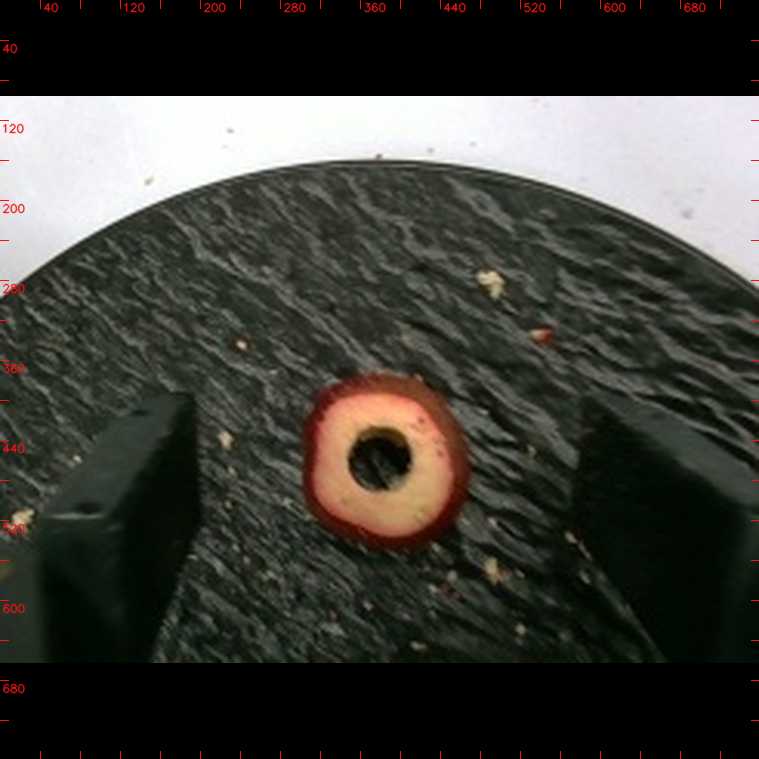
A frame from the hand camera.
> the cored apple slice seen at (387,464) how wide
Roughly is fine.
0.03 metres
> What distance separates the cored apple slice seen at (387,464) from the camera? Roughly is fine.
0.11 metres
